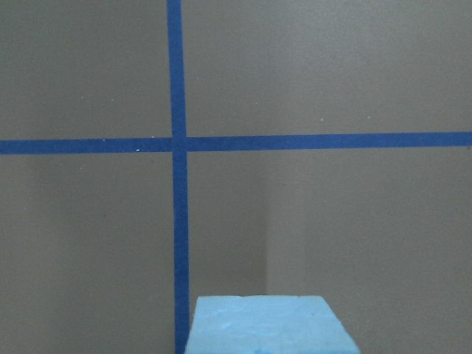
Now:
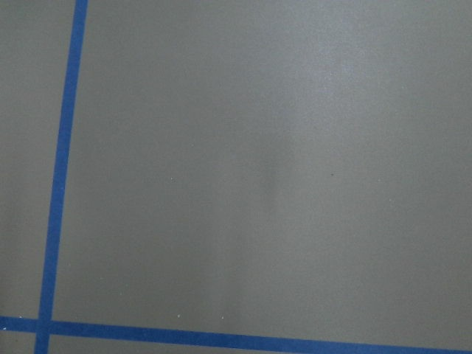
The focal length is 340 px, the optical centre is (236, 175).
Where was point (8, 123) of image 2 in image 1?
out of view
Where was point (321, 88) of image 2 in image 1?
out of view
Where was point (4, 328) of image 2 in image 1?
[137, 150]
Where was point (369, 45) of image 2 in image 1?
out of view
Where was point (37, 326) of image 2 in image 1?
[173, 144]
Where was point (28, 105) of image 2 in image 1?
out of view
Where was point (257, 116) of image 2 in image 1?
out of view
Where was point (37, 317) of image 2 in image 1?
[171, 135]
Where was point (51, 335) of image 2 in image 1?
[188, 152]
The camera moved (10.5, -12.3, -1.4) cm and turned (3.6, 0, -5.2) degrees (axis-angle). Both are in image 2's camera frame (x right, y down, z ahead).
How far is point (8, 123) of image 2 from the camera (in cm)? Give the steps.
Match in image 1: out of view, so can't triangulate
Depth by eye ≈ 26.8 cm
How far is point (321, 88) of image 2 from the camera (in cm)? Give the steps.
Match in image 1: out of view, so can't triangulate
Depth by eye ≈ 27.3 cm
